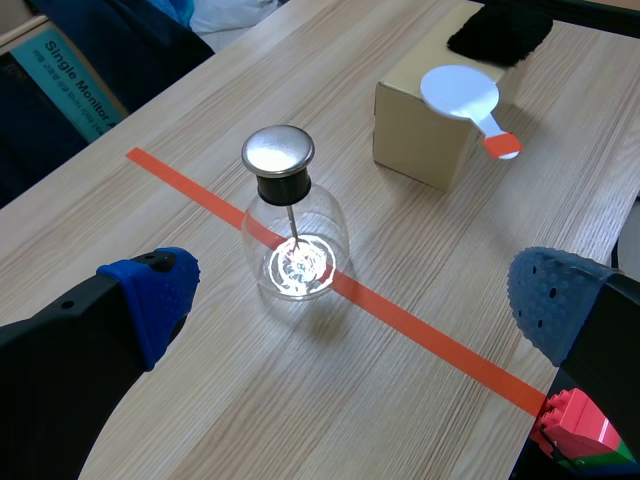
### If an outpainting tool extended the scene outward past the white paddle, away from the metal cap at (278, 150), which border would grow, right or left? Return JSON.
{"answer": "right"}

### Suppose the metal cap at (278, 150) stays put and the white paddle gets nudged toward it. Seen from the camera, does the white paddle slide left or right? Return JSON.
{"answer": "left"}

